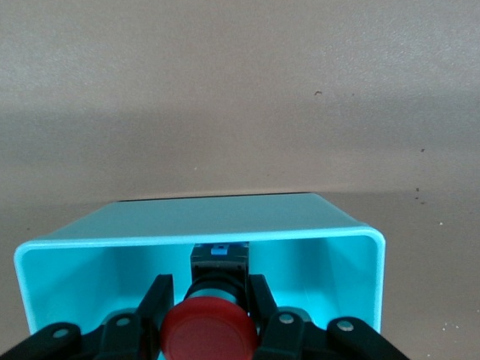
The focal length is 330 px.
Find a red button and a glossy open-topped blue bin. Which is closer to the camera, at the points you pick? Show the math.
Red button: pixel (208, 332), depth ~ 11.9 cm
Glossy open-topped blue bin: pixel (87, 271), depth ~ 17.3 cm
Depths: 11.9 < 17.3
Closer to the camera: red button
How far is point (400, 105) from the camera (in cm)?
18.2
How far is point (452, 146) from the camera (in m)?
0.186
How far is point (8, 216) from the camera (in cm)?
19.9
